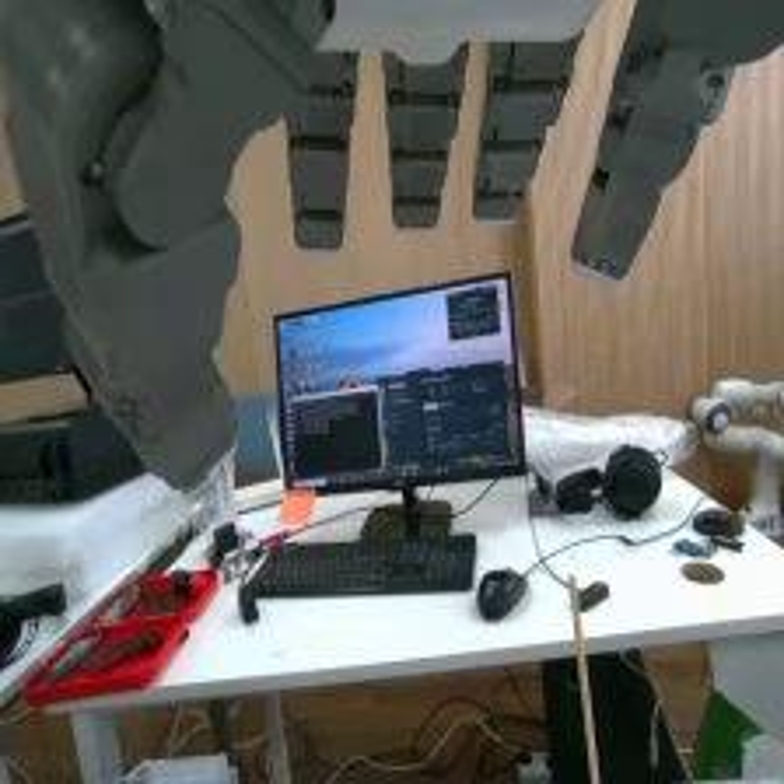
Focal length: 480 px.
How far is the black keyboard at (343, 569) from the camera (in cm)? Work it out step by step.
True size: about 43.2 cm
Edge pixels: (256, 574), (472, 563)
Apparent size = sqrt((472 - 256)^2 + (574 - 563)^2) = 216 px
Depth = focal length * true size / apparent size = 480 * 43.2 / 216 = 96.0 cm
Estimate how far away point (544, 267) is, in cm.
246.3
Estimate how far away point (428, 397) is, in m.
1.04
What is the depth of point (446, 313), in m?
1.03
